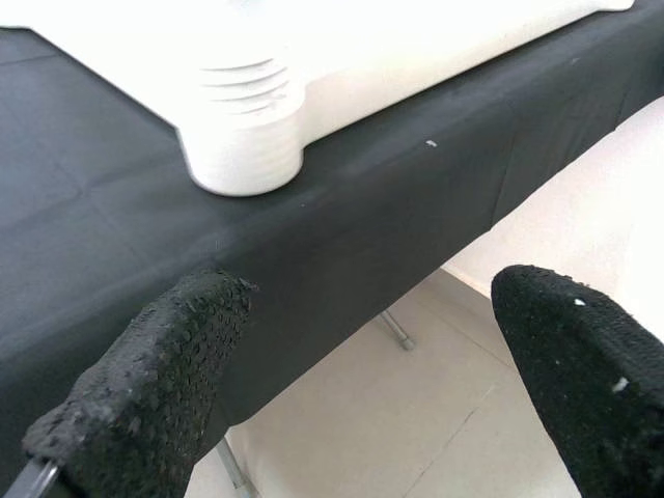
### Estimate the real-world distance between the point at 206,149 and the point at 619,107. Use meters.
0.412 m

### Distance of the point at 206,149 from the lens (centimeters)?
17.0 cm

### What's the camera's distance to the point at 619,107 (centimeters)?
40.3 cm

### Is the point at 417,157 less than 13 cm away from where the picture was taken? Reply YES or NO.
NO

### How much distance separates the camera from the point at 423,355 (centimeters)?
91.3 cm

